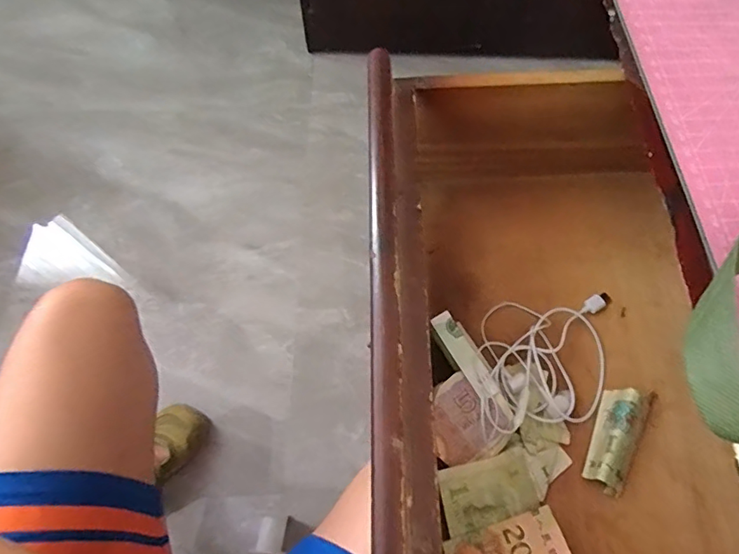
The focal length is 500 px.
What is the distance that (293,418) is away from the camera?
0.926 meters

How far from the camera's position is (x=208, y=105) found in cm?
119.4

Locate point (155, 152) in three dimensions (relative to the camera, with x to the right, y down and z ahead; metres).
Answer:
(-0.458, -0.271, 1.145)

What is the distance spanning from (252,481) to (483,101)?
2.506ft

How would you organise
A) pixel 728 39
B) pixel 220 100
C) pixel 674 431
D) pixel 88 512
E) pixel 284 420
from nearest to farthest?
1. pixel 728 39
2. pixel 674 431
3. pixel 88 512
4. pixel 284 420
5. pixel 220 100

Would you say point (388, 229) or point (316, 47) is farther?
point (316, 47)

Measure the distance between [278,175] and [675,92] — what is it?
0.954 m

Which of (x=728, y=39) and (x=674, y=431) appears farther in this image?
(x=674, y=431)

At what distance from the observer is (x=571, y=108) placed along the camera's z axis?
1.160ft

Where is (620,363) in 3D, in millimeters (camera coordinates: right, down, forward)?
(184, 63, 351)

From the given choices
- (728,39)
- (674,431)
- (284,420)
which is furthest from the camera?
(284,420)

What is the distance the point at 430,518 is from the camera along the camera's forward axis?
22.8 cm

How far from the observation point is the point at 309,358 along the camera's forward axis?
0.951 meters

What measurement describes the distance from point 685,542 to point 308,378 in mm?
714

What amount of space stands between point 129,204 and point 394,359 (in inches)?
39.00

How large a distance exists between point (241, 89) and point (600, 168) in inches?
40.32

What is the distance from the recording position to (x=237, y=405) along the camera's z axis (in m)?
0.925

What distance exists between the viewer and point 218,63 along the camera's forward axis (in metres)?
1.258

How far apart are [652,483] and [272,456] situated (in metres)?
0.705

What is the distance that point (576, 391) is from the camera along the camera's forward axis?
0.344 metres

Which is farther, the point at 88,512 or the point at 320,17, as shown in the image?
the point at 320,17

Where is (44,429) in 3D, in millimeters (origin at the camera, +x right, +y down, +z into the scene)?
(-325, 155, 547)

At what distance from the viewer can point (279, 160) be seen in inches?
45.51
